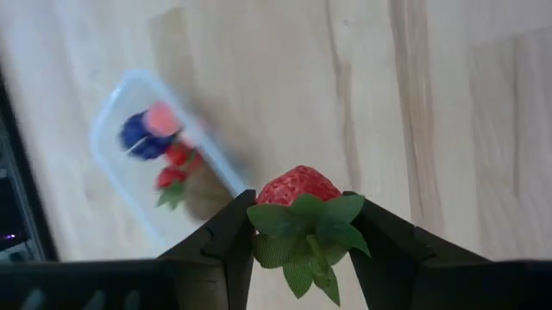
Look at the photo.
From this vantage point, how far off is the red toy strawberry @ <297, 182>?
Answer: approx. 3.7 in
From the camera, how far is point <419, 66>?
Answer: approx. 8.1 in
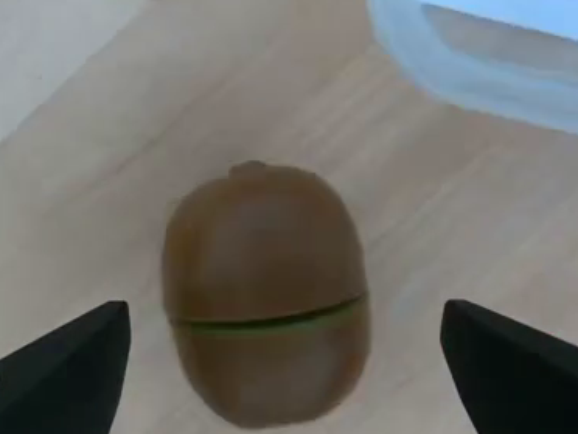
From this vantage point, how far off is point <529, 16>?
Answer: approx. 6.1 in
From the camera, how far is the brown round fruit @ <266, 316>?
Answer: approx. 4.3 in
